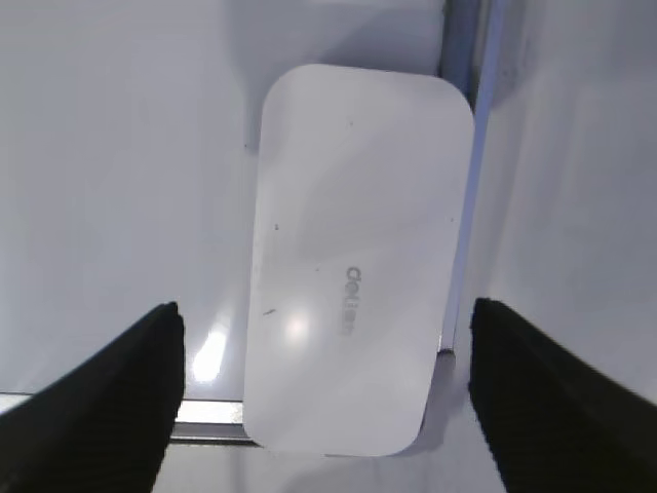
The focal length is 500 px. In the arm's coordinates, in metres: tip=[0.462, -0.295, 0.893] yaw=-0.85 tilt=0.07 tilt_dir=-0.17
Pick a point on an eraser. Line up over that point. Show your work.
Eraser: pixel (353, 257)
Going straight down, the gripper lands at: (317, 263)
Offset right in the image ≈ 0.011 m
Offset up in the image ≈ 0.002 m
Image right, in the arm's axes = (cos(yaw), sin(yaw)) = (cos(-0.85), sin(-0.85)) = (0.660, -0.751)
Image up, in the arm's axes = (-sin(yaw), cos(yaw)) = (0.751, 0.660)
Move = offset right × image right + offset up × image up = 0.011 × (0.660, -0.751) + 0.002 × (0.751, 0.660) = (0.009, -0.007) m
Target = tip + move = (0.462, -0.295) + (0.009, -0.007) = (0.471, -0.302) m
Distance to move = √(0.009² + (-0.007)²) = 0.011 m
Already lined up (within 0.02 m)? 0.011 < 0.02, so yes
